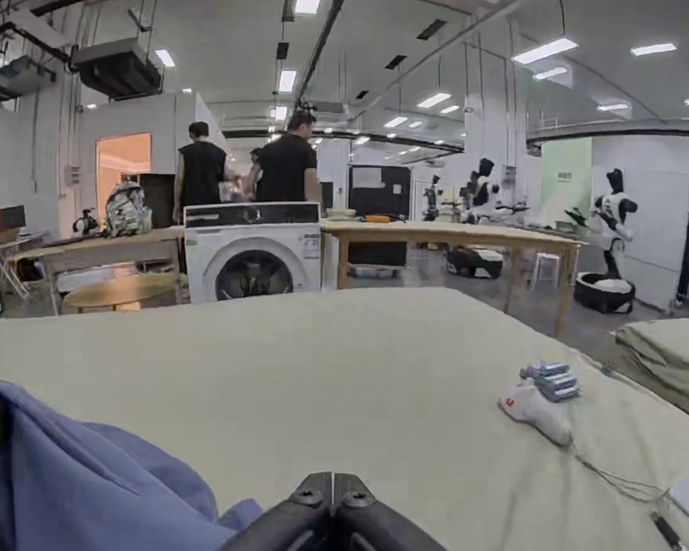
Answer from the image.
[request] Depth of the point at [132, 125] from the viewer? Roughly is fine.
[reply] 514 centimetres
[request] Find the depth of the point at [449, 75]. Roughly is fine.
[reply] 695 centimetres
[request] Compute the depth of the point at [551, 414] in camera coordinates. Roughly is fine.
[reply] 37 centimetres
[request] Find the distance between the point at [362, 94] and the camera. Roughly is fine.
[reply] 855 centimetres
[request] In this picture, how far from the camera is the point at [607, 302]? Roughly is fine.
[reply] 289 centimetres
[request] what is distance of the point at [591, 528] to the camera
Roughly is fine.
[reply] 21 centimetres
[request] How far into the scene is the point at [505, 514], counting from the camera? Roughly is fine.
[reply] 25 centimetres
